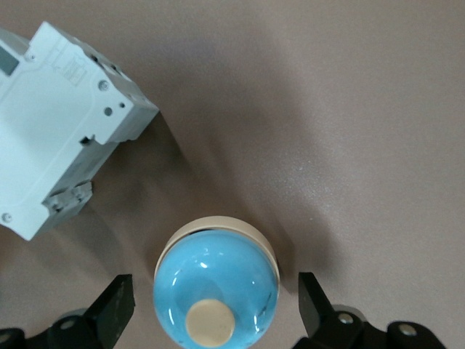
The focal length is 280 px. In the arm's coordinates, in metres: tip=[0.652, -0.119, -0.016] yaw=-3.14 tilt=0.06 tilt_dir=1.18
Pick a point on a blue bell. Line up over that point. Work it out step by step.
Blue bell: pixel (216, 284)
Where the gripper would land: (215, 278)
Gap right in the image ≈ 0.005 m
Gap up in the image ≈ 0.023 m (measured parallel to the ground, though from here the point appears below the landing spot)
Image right, in the arm's axes = (cos(yaw), sin(yaw)) = (cos(-3.14), sin(-3.14)) = (-1.000, -0.002)
Image up, in the arm's axes = (-sin(yaw), cos(yaw)) = (0.002, -1.000)
Move = gap right · image right + gap up · image up = 0.005 · (-1.000, -0.002) + 0.023 · (0.002, -1.000) = (-0.005, -0.023) m
Target = tip + move = (0.652, -0.119) + (-0.005, -0.023) = (0.647, -0.142) m
Distance to move = √((-0.005)² + (-0.023)²) = 0.024 m
Lined up before moving (within 0.02 m)? 0.024 ≥ 0.02, so no
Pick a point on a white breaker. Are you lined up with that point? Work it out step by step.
White breaker: pixel (62, 131)
Where the gripper would land: (215, 278)
Gap right in the image ≈ -0.053 m
Gap up in the image ≈ 0.085 m
Image right, in the arm's axes = (cos(yaw), sin(yaw)) = (cos(-3.14), sin(-3.14)) = (-1.000, -0.002)
Image up, in the arm's axes = (-sin(yaw), cos(yaw)) = (0.002, -1.000)
Move = gap right · image right + gap up · image up = -0.053 · (-1.000, -0.002) + 0.085 · (0.002, -1.000) = (0.053, -0.085) m
Target = tip + move = (0.652, -0.119) + (0.053, -0.085) = (0.705, -0.204) m
Distance to move = √(0.053² + (-0.085)²) = 0.100 m
Lined up (within 0.02 m)? 0.100 ≥ 0.02, so no
